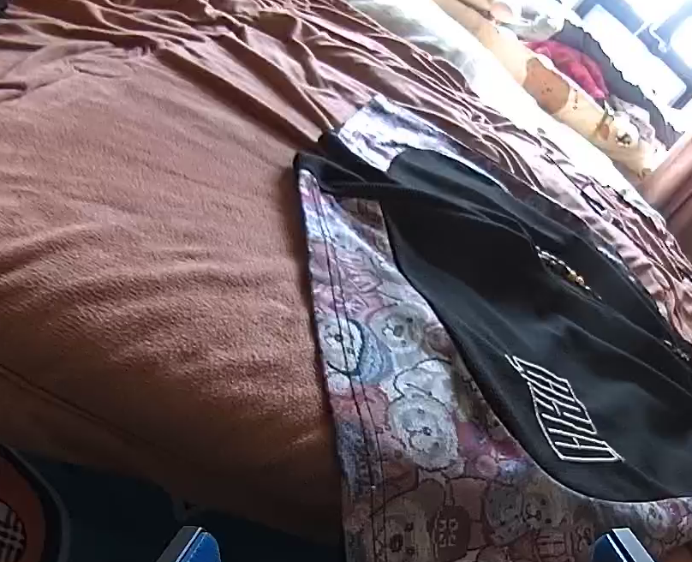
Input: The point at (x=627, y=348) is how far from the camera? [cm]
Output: 42.0 centimeters or so.
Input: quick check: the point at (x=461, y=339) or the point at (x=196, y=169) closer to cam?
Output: The point at (x=461, y=339), I think.
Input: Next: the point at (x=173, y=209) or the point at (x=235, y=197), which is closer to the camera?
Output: The point at (x=173, y=209) is closer to the camera.
